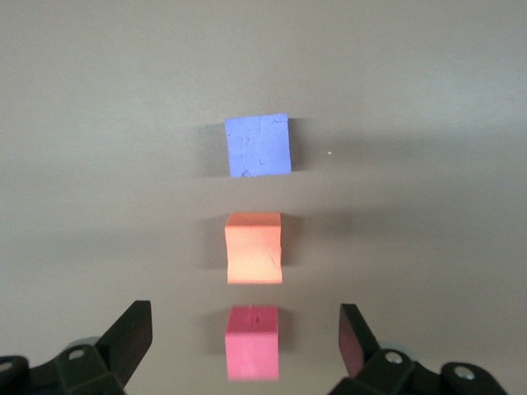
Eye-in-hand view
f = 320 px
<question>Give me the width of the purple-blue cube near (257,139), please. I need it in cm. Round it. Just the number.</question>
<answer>6</answer>
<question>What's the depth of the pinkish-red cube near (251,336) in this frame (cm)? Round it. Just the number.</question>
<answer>36</answer>
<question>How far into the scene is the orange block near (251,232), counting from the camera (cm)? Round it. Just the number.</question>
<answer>34</answer>
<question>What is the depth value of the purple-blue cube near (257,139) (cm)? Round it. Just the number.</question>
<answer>31</answer>
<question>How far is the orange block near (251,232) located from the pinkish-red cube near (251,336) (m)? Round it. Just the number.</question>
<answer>0.12</answer>
